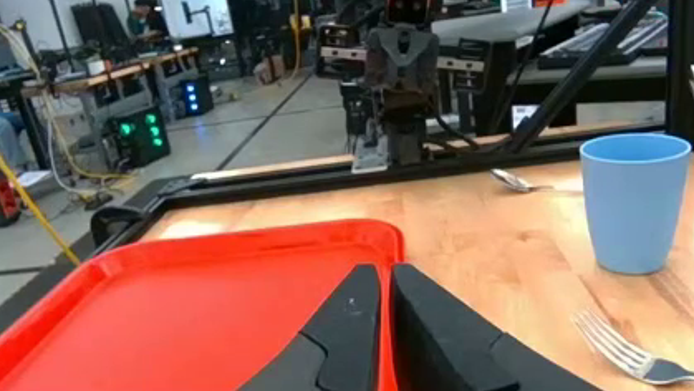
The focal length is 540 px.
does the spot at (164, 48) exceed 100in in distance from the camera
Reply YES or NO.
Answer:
YES.
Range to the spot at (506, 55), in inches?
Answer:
Roughly 39.6in.
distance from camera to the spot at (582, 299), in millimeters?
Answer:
Roughly 415mm.
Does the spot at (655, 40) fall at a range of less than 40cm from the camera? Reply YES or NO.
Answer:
NO.
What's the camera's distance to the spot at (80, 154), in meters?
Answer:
Roughly 4.461m.
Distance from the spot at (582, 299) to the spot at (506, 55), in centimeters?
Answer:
Roughly 69.1cm.
